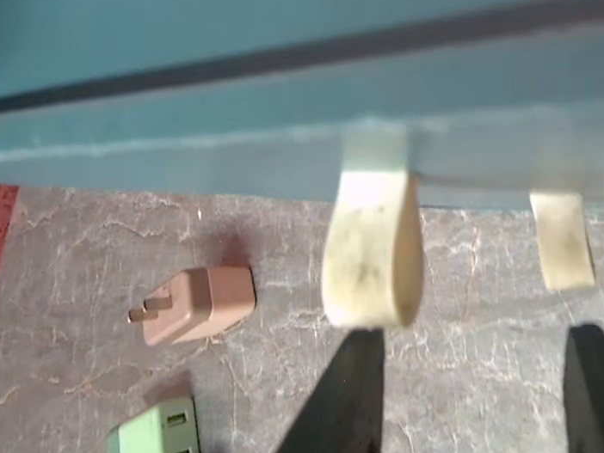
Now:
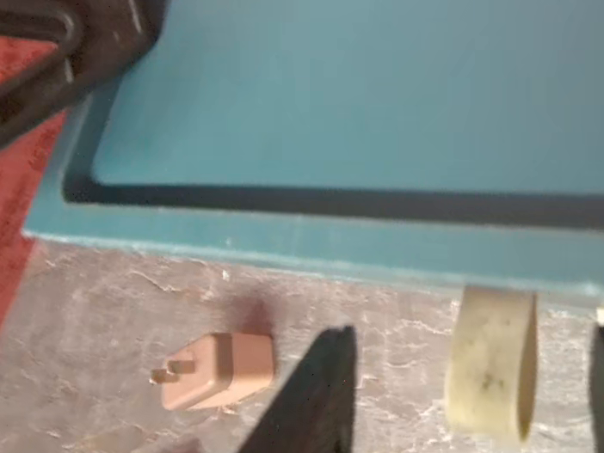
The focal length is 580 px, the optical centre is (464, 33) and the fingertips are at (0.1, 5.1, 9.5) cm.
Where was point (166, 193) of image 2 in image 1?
[1, 103]
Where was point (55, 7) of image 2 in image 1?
out of view
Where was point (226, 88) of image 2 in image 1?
out of view
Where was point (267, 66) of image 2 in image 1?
out of view
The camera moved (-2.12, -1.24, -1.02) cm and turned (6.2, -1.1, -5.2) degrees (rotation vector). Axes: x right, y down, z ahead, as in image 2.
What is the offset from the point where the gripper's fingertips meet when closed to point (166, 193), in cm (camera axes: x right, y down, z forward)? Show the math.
In image 1: (1, 103)
Lens distortion: small
Corrected for the turn = (1, 103) rotated by (-6.2, 1.1, 5.2) degrees = (5, 124)
Disparity in x = 5 - 166 = -161 px
Pixels from centre = 5 - 464 = -459 px
Depth = (focal length * move right - pixels from centre * move ahead) / disparity = (580 * (-2.12) - (-459) * (-1.02)) / (-161) = (-1229.6 - 468.18) / (-161) = -1697.78 / (-161) = 10.5 cm
Right of the camera ~ -5.4 cm
Down from the camera ~ 2.7 cm
Offset = (right, down, depth) - fingertips = (-5.4, 2.7, 10.5) - (0.1, 5.1, 9.5) = (-5.5, -2.4, 1.0) cm
Would the fingertips close on that exact spot? no
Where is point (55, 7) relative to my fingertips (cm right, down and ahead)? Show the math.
In image 1: out of view, so can't triangulate
Depth by eye ~ 11.0 cm
Right of the camera = (x - centre x) * depth / focal length = (55 - 464) * 11.0 / 580 = -7.8 cm
Down from the camera = (y - centre y) * depth / focal length = (7 - 33) * 11.0 / 580 = -0.5 cm
Offset = (right, down, depth) - fingertips = (-7.8, -0.5, 11.0) - (0.1, 5.1, 9.5) = (-7.9, -5.6, 1.5) cm
Would the fingertips close on that exact spot? no
